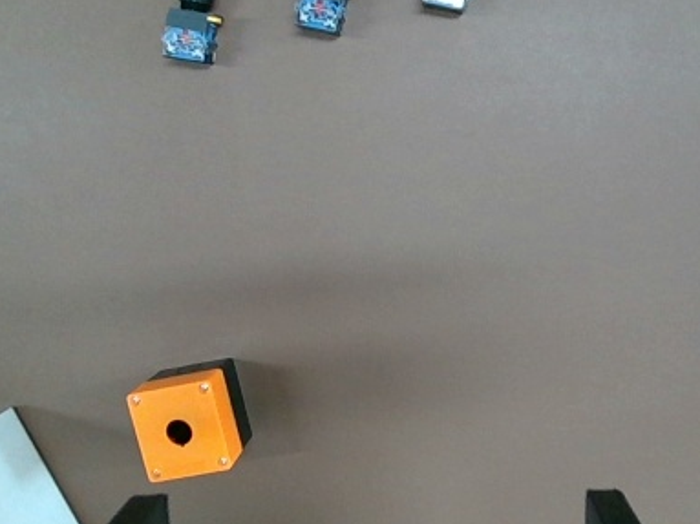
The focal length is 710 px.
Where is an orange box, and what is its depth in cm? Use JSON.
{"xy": [190, 422], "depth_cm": 57.3}
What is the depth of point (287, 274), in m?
0.618
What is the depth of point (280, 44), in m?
0.590
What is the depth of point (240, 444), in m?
0.600
